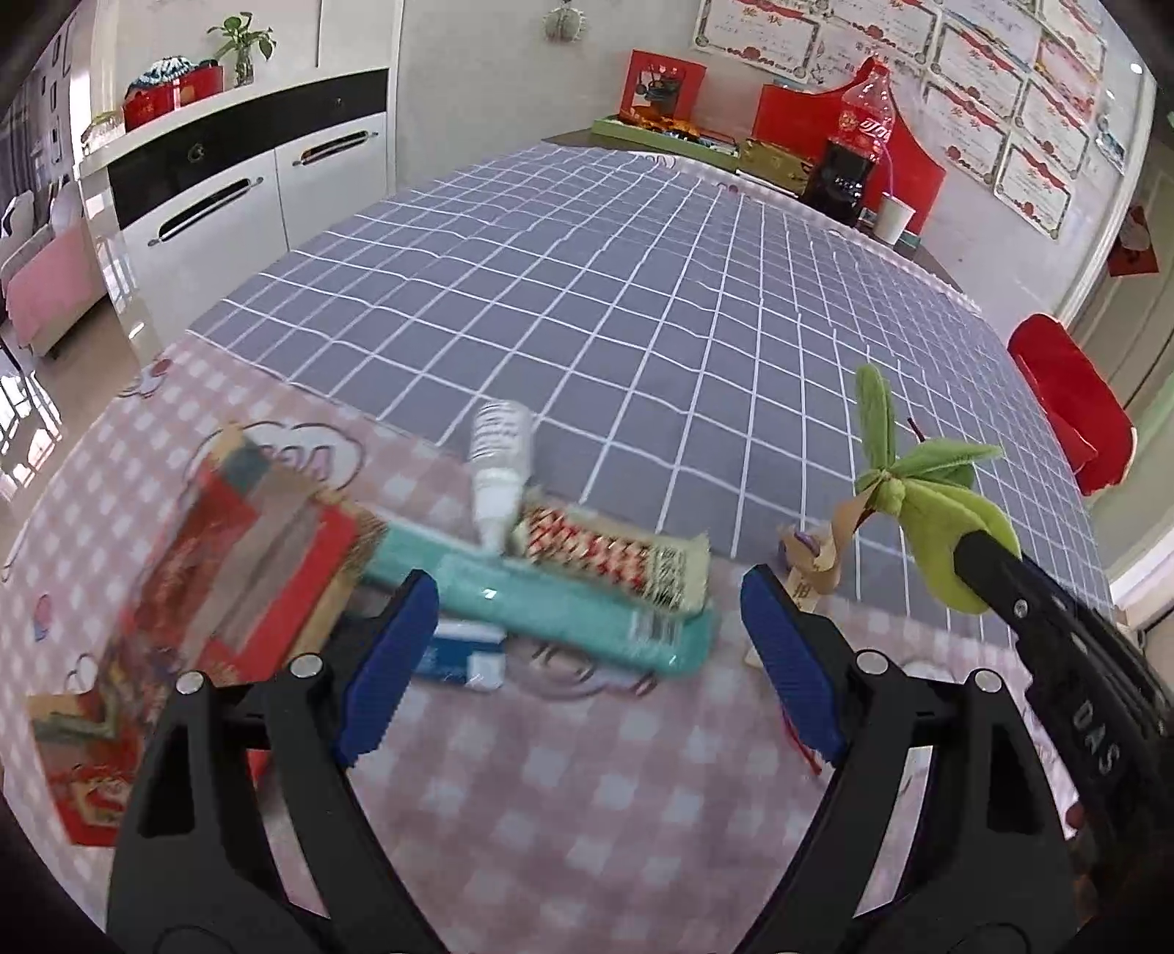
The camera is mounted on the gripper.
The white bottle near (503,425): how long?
roughly 2.3 inches
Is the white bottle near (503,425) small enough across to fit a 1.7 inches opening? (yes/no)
yes
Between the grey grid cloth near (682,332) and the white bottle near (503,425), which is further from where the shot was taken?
the grey grid cloth
